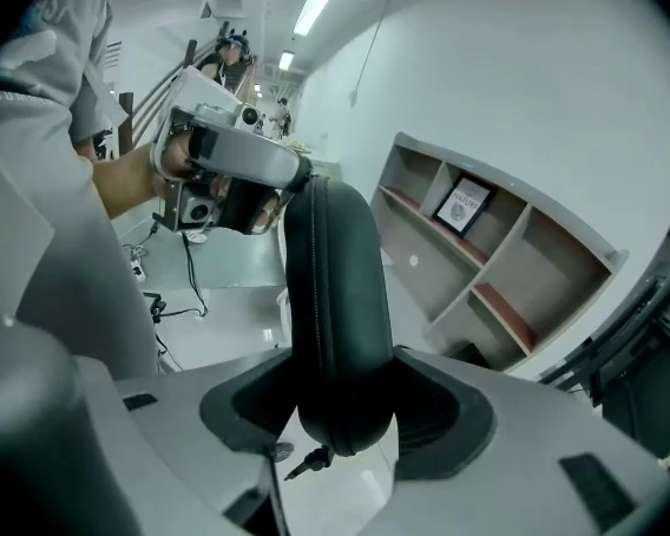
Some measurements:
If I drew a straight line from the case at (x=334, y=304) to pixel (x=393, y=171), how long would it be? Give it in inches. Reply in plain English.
34.8 inches
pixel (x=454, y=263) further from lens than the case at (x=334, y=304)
Yes.
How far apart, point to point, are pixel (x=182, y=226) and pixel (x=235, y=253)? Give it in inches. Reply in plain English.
~48.0 inches
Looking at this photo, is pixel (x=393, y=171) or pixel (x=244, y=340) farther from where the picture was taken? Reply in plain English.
Pixel (x=244, y=340).
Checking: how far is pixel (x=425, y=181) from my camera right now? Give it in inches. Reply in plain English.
26.9 inches.
